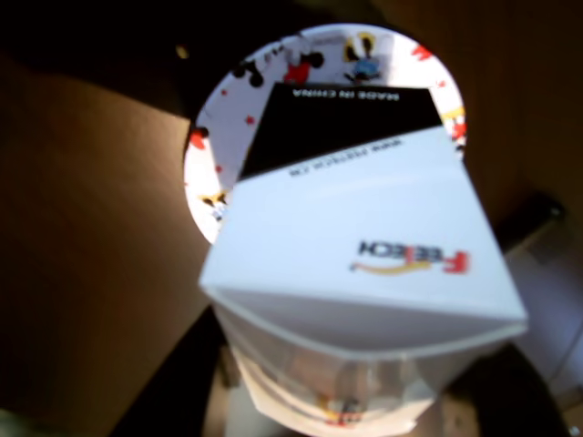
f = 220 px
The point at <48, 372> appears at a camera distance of 23.0cm.
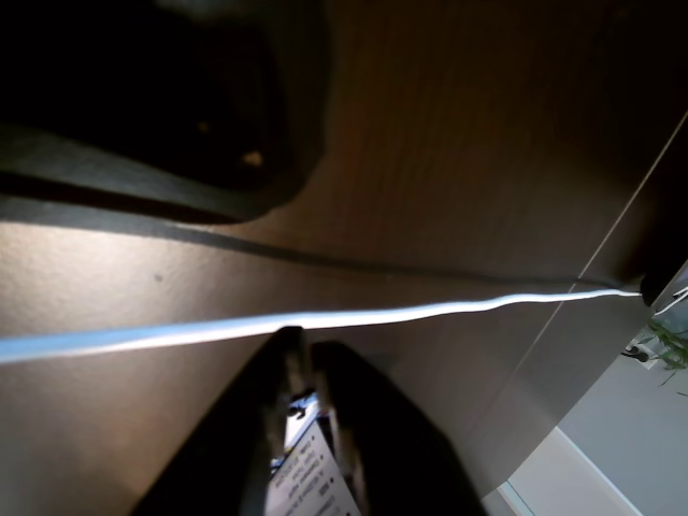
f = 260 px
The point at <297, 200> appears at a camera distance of 9.3cm.
